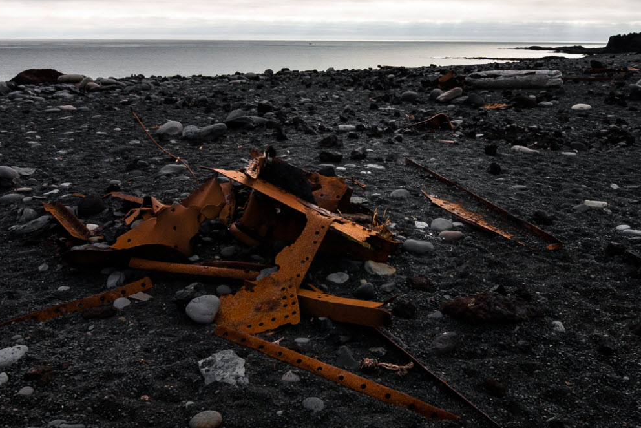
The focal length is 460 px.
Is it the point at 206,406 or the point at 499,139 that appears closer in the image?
the point at 206,406

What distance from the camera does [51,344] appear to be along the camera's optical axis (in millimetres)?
2130

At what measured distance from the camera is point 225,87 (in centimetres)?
1135

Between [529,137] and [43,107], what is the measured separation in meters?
7.81

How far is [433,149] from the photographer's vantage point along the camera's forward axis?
5.69 metres

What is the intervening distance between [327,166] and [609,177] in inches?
110

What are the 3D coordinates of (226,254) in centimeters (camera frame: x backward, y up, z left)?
(-293, -25, 59)

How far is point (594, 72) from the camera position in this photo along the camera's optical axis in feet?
37.2

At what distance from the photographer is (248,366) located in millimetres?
1994

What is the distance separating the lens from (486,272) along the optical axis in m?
2.70

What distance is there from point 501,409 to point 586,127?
20.0 feet

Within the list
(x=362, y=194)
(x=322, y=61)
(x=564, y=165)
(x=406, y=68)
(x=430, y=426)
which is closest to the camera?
(x=430, y=426)

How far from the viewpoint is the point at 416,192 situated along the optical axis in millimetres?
4062

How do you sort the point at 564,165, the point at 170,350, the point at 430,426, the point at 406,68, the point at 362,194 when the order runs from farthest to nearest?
1. the point at 406,68
2. the point at 564,165
3. the point at 362,194
4. the point at 170,350
5. the point at 430,426

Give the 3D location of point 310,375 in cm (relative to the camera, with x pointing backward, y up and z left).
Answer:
(-193, -68, 4)

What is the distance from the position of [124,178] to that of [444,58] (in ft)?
122

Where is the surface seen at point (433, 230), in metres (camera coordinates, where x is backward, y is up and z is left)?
(-3.30, -0.12, -0.83)

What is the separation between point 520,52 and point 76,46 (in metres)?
64.9

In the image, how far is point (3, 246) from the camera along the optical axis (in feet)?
10.3

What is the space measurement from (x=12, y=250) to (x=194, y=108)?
5500 mm

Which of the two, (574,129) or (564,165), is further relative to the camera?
(574,129)

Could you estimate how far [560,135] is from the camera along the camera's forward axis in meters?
5.79
